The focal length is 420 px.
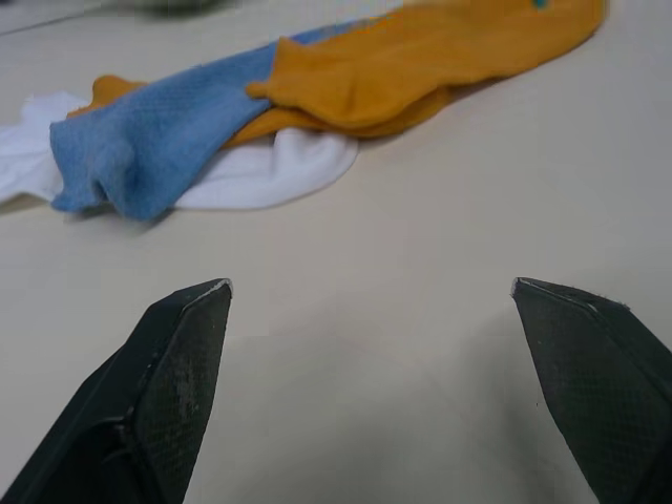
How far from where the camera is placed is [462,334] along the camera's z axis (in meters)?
0.127

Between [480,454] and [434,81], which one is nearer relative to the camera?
[480,454]

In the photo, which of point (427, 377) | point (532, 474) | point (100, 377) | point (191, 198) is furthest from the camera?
point (191, 198)

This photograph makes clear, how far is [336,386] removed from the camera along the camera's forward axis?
122mm

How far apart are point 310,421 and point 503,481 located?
1.99 inches

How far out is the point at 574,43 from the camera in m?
0.246

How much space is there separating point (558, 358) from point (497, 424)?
3.5 cm

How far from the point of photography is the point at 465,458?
0.341ft

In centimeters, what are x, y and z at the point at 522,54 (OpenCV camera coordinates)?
(10.8, -11.4, 23.6)

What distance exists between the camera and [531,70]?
0.781ft

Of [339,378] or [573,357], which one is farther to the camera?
[339,378]

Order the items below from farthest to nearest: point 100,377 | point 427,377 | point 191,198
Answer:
point 191,198
point 427,377
point 100,377

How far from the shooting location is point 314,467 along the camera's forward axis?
106mm

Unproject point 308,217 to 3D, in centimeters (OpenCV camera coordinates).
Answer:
(-1.2, -1.5, 18.0)

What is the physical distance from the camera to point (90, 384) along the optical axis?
2.38 inches

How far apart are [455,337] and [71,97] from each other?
0.294m

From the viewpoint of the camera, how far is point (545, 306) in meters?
0.086

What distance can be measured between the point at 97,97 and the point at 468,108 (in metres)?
0.214

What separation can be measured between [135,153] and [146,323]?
0.149 meters

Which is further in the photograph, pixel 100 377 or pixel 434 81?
pixel 434 81

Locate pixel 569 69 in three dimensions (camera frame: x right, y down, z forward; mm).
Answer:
(133, -104, 232)

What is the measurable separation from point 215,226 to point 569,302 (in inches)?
5.79

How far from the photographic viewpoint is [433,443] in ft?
0.355
